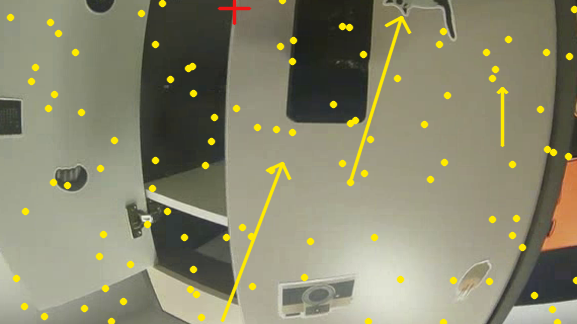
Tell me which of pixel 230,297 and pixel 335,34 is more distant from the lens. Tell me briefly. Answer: Pixel 230,297 is deeper.
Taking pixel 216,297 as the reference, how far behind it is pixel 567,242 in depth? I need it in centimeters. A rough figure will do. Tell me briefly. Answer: About 8 centimeters further away.
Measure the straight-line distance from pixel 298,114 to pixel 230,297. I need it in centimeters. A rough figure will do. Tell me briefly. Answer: ~14 centimeters
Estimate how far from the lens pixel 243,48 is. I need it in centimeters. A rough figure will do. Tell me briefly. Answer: It's 12 centimeters away.
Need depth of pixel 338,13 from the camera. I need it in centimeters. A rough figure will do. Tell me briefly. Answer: I'd say 10 centimeters.
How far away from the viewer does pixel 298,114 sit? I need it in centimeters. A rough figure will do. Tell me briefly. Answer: Maybe 11 centimeters.
